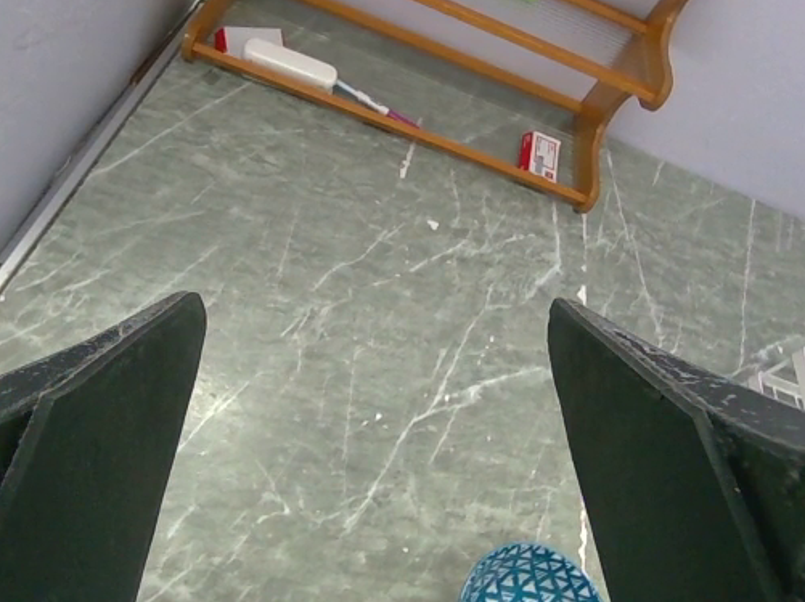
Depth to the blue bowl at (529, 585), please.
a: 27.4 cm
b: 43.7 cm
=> b
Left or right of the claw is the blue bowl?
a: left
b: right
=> b
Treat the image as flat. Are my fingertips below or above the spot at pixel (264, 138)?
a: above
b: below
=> b
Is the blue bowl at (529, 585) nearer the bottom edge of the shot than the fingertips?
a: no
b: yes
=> b
